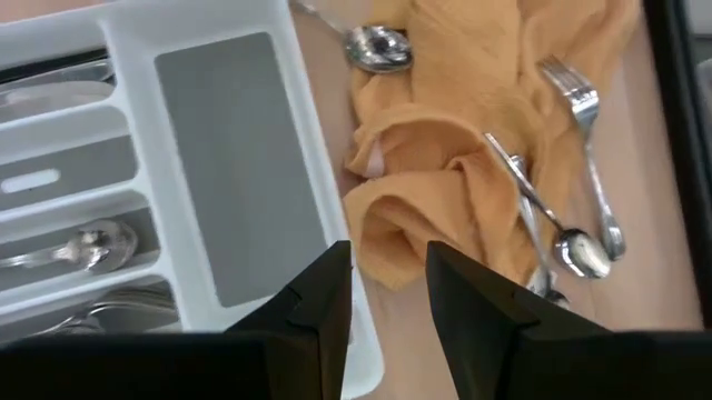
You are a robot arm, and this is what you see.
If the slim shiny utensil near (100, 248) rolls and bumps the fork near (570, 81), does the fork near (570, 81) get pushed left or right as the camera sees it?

right

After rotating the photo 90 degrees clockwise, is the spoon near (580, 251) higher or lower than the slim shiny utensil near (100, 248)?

lower

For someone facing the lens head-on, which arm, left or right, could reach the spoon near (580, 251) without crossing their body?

left

